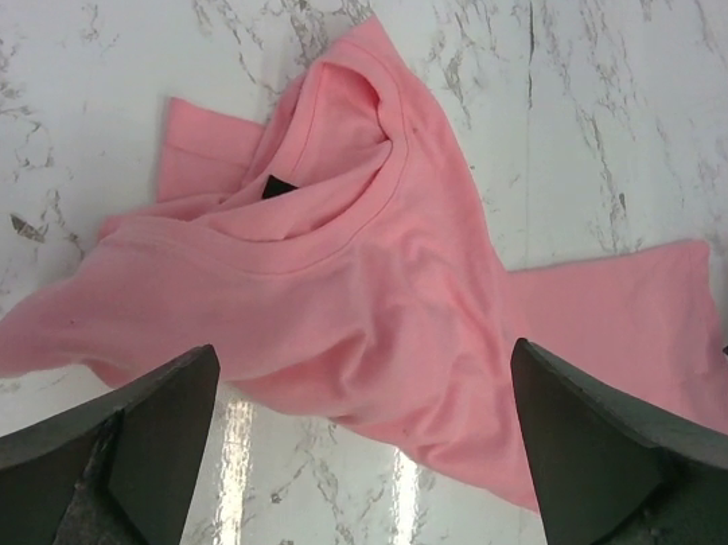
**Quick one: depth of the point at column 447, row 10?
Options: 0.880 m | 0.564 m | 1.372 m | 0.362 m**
0.362 m

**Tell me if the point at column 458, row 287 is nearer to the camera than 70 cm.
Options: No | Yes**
Yes

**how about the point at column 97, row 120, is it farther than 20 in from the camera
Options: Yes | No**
No

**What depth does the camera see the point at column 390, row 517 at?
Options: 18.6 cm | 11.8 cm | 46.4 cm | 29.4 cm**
29.4 cm

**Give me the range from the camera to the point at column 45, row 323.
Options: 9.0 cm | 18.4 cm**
18.4 cm

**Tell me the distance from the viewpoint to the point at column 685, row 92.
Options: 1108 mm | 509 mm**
509 mm

